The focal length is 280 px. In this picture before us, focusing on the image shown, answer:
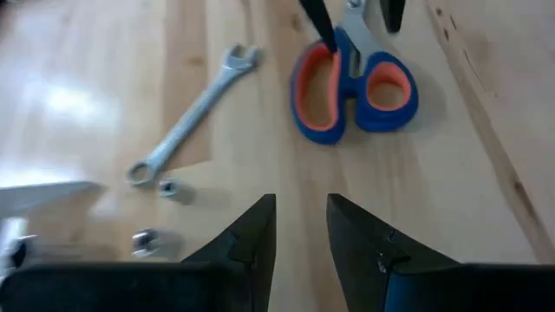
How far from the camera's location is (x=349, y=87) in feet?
0.597

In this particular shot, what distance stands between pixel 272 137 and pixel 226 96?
5.6 centimetres

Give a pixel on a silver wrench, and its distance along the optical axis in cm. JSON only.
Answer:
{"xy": [192, 116], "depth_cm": 21.5}

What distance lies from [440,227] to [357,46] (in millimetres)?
126

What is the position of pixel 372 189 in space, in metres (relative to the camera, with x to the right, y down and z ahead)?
(0.054, 0.018, 0.163)

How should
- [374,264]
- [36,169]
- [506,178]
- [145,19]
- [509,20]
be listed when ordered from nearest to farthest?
[374,264] → [506,178] → [509,20] → [36,169] → [145,19]

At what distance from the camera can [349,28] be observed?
0.198 metres

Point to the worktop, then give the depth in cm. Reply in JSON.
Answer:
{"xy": [87, 78], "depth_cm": 27.7}

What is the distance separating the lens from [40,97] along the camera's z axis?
28.7cm

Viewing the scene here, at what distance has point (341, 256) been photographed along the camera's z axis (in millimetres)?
89

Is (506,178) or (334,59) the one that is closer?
(506,178)

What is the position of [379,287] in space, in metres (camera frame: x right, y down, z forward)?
(0.023, 0.029, 0.064)

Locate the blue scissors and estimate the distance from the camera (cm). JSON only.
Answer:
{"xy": [355, 87], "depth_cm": 18.2}

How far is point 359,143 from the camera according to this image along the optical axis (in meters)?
0.175

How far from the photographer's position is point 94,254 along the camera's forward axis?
0.638 feet

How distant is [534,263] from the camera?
13.0cm

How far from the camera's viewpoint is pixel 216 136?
0.207m

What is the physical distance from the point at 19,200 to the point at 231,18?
24.0cm

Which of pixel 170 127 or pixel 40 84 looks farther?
pixel 40 84

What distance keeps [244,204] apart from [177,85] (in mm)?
127
